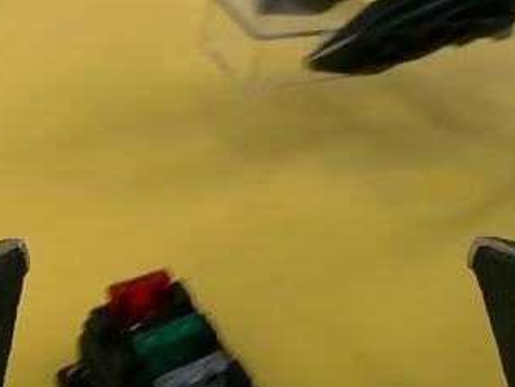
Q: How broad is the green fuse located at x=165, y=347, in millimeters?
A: I'd say 11 mm.
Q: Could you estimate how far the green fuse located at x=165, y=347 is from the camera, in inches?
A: It's 6.8 in away.
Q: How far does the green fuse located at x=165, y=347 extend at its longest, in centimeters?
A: About 2.0 cm.
